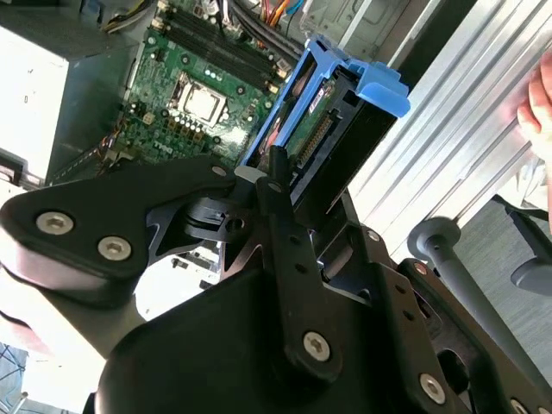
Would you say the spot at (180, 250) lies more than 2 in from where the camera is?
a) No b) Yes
b) Yes
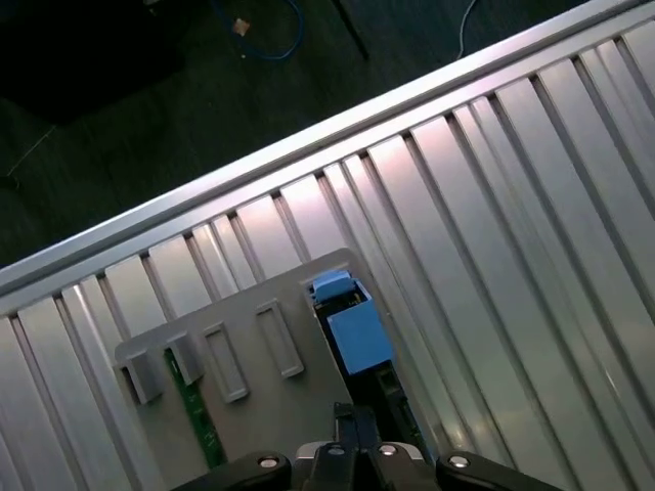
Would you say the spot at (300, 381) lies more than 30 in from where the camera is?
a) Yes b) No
b) No
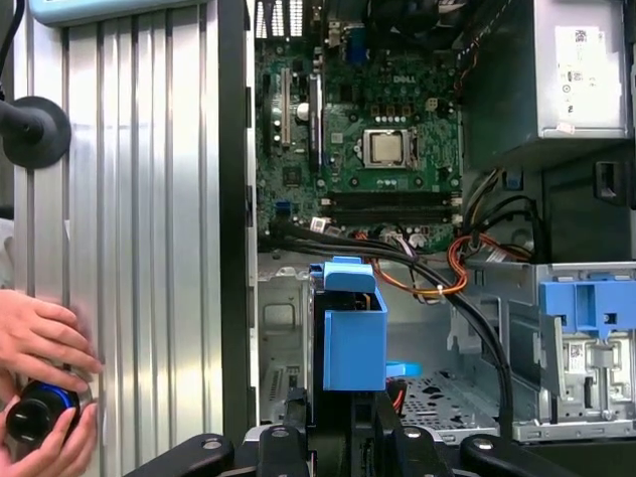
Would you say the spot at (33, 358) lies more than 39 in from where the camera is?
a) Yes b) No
b) No
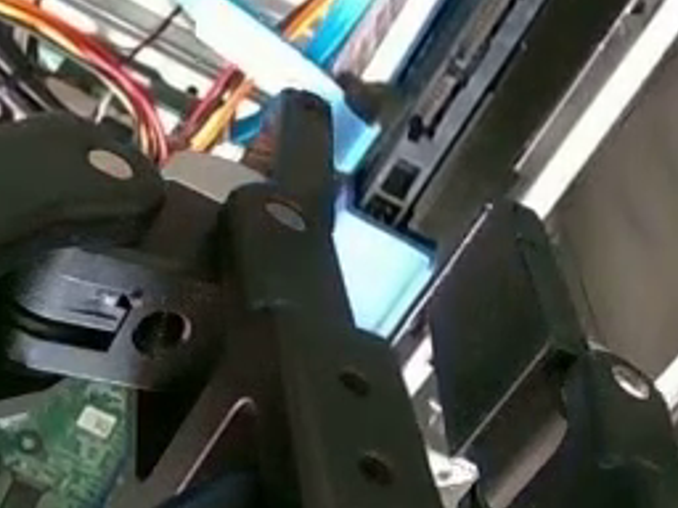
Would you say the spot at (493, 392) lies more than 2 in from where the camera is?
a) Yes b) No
a) Yes
